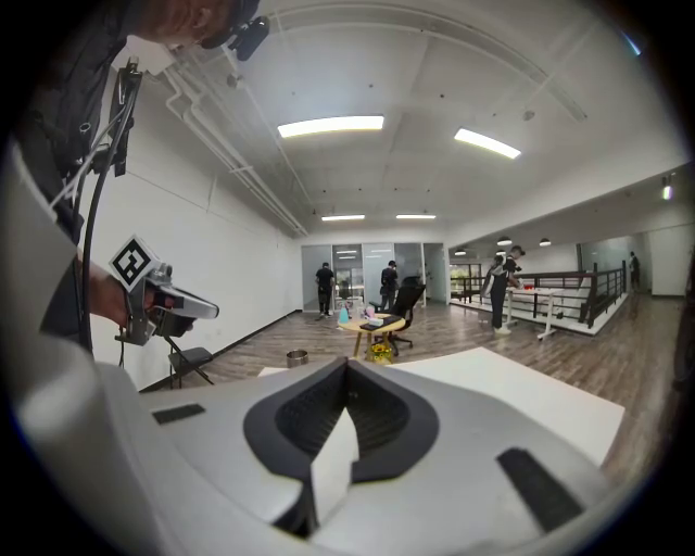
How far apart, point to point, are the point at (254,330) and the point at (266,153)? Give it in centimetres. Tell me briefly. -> Straight line: 367 cm.
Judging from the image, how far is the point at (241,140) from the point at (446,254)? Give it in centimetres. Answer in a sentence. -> They're about 644 cm apart.
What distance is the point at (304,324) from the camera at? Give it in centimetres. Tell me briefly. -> 400 cm.
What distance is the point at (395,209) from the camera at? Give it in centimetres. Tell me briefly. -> Approximately 539 cm.
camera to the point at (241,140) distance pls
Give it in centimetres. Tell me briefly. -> 213 cm, roughly.
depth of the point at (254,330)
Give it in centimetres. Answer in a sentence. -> The point at (254,330) sits about 310 cm away.
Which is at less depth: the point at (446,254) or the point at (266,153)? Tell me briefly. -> The point at (266,153), by the look of it.
